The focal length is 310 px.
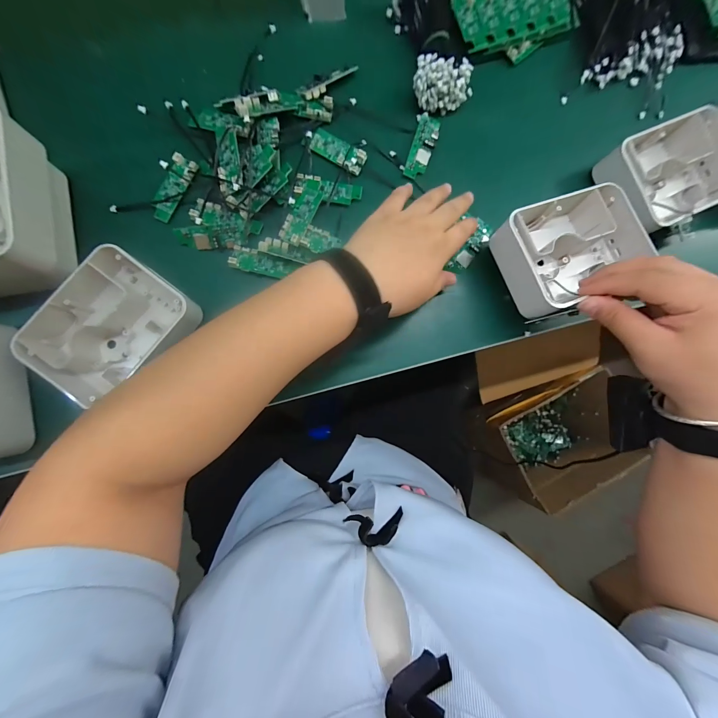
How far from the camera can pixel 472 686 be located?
6.55 inches

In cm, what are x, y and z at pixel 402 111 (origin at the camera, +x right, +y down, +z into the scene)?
(4.9, -27.8, 34.2)

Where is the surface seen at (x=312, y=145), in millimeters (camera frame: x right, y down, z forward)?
(-49, -229, 326)

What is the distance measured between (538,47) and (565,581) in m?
1.119

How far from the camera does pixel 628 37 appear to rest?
0.339m

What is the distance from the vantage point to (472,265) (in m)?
0.338

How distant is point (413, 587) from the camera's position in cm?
20.6

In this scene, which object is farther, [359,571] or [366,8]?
[366,8]

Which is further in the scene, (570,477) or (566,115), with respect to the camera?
(570,477)

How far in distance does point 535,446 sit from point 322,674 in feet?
3.091

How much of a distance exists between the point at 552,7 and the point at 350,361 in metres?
0.447

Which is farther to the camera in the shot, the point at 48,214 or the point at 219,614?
the point at 48,214

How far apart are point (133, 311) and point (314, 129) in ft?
0.865

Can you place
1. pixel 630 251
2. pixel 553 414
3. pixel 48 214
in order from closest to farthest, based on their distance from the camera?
pixel 48 214, pixel 630 251, pixel 553 414

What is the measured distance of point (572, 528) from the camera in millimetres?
820

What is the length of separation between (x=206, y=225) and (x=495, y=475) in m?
0.935

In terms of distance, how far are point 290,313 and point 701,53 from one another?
58.2 cm

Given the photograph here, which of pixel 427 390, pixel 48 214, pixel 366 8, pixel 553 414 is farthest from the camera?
pixel 553 414

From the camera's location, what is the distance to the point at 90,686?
0.432 ft

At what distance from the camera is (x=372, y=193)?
33.5 centimetres

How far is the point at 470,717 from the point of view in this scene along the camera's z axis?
0.156m

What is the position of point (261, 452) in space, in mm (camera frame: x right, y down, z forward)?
(-179, 171, 562)

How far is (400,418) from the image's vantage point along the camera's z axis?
0.550m
